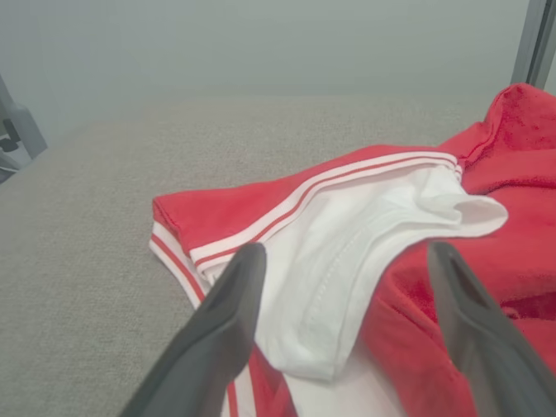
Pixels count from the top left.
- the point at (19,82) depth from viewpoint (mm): 876
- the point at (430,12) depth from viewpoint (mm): 654
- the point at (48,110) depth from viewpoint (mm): 903
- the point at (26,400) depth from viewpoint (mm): 205
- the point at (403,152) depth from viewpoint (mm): 213
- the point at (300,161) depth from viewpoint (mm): 325
